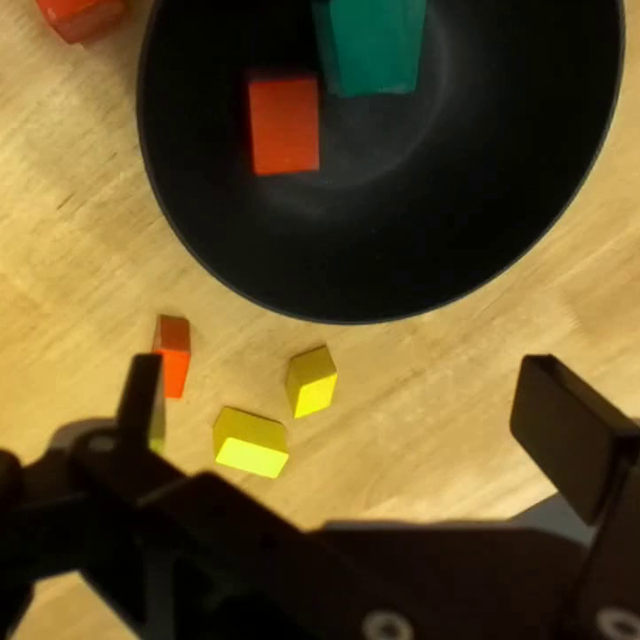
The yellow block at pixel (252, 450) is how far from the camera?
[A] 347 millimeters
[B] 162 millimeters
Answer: [A]
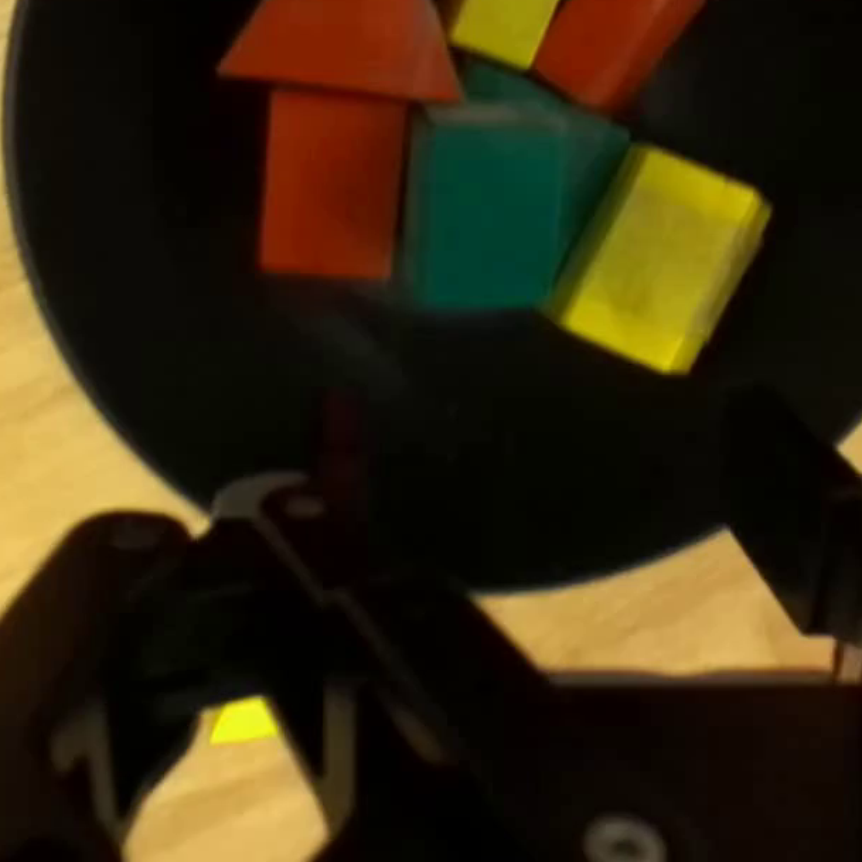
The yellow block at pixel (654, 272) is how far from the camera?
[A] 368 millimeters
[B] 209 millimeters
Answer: [B]
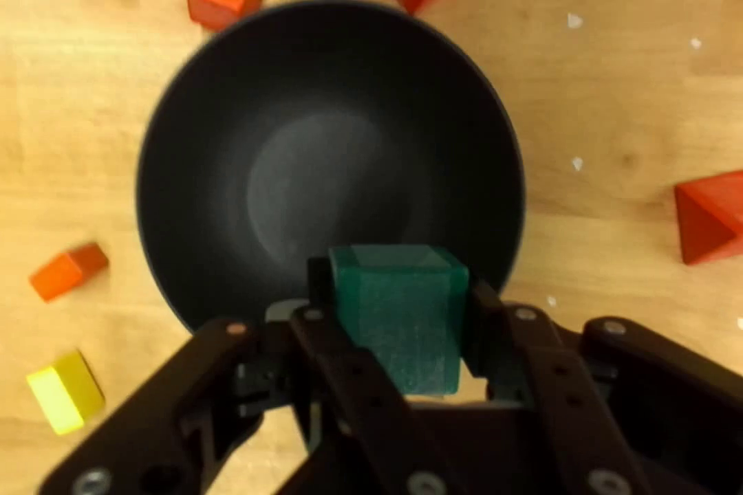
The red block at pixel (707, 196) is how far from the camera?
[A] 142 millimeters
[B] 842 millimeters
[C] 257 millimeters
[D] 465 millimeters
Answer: [C]
